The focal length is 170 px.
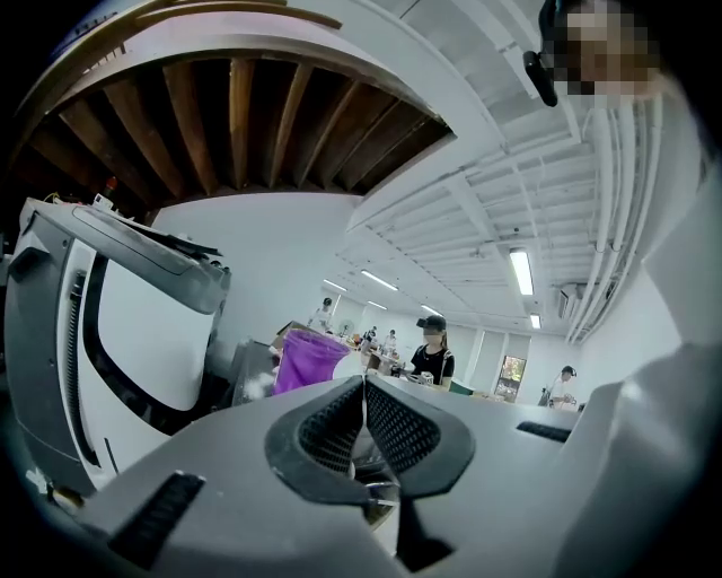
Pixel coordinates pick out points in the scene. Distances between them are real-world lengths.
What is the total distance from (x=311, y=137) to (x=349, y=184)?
0.81 meters

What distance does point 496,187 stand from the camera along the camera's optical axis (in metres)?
1.22

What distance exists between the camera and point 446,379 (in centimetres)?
118.1

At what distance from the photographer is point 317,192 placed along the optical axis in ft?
5.33

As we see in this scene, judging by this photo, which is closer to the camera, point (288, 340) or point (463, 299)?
point (288, 340)

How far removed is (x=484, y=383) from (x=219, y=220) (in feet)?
22.73

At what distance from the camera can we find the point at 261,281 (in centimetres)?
143.2

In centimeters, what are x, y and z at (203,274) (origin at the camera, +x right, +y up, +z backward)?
(-42.7, 4.7, -36.6)

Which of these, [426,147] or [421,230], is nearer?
[426,147]

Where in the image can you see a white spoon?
(350, 364)

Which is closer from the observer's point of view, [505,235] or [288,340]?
[288,340]

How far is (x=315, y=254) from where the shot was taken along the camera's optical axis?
67.51 inches

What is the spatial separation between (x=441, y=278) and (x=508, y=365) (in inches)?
145.68

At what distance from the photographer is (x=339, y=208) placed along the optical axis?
5.929 feet

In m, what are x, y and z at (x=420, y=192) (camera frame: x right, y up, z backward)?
(0.562, 0.936, -1.419)

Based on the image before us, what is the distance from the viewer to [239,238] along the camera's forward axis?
4.235 feet

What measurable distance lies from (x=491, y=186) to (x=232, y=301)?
262.7 cm

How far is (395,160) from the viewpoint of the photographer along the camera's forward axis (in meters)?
1.37
